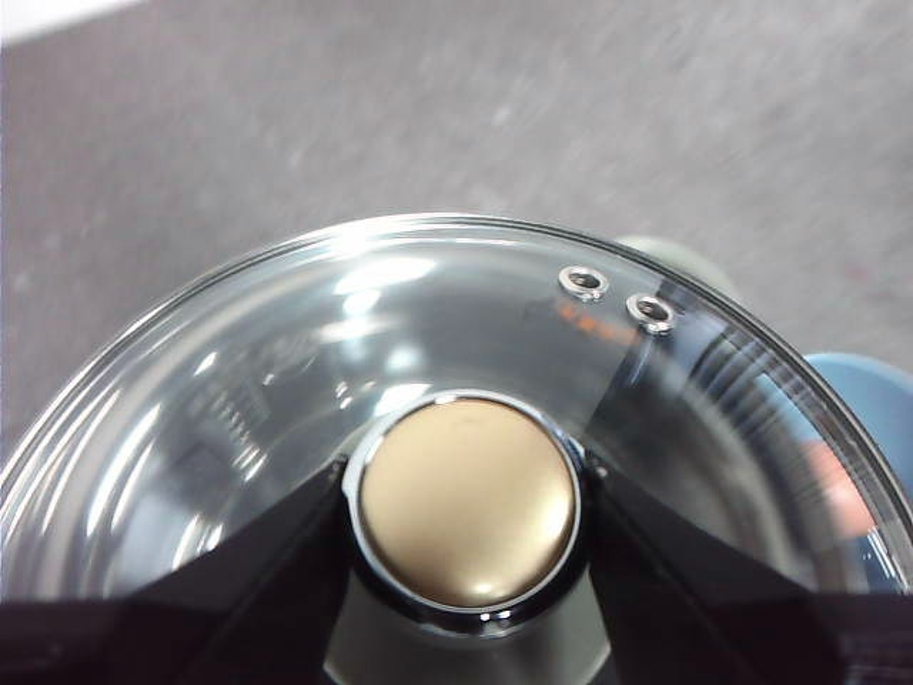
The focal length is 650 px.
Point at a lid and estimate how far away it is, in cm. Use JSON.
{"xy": [474, 360], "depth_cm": 20.7}
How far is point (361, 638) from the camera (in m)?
0.115
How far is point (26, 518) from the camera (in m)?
0.157
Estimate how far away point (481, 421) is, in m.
0.114
